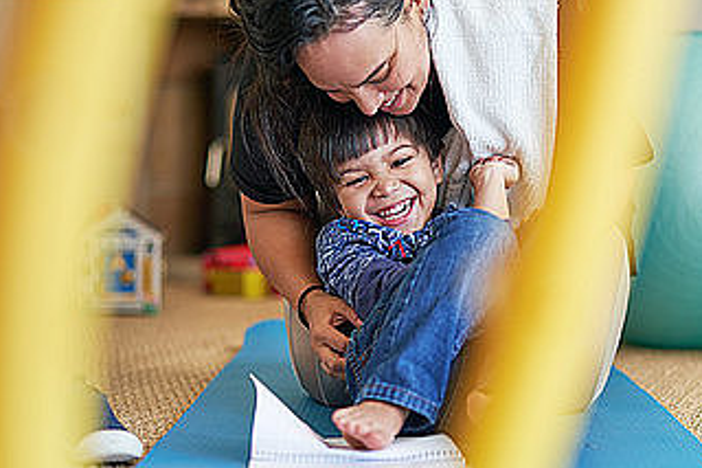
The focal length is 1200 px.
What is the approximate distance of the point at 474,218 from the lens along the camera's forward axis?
1.13 meters

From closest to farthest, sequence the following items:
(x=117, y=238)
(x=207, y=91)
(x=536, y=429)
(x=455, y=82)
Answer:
(x=536, y=429) < (x=455, y=82) < (x=117, y=238) < (x=207, y=91)

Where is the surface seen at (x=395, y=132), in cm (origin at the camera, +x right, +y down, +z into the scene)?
(5, -10, 123)

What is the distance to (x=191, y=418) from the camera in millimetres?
1269

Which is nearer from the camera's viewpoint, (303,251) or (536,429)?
(536,429)

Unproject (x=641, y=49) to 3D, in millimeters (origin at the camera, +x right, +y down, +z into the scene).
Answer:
(113, -72, 464)

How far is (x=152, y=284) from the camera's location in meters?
2.64

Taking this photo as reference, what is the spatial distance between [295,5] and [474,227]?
259mm

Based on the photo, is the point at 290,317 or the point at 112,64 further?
the point at 290,317

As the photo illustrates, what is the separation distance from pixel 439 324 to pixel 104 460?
384 millimetres

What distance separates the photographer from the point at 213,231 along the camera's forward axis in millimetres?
3788

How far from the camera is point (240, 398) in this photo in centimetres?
139

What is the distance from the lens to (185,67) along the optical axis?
3.78m

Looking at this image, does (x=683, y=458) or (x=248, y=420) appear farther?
(x=248, y=420)

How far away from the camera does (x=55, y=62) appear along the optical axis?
39cm

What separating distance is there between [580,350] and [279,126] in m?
0.81

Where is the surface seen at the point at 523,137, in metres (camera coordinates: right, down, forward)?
(0.18, -0.10, 1.24)

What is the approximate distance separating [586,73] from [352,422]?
2.09 ft

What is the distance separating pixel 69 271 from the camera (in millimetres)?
389

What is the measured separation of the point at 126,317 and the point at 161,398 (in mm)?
987

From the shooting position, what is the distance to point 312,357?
135 centimetres

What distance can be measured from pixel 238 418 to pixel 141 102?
0.89 meters

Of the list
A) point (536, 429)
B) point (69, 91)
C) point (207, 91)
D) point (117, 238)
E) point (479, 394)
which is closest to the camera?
point (69, 91)
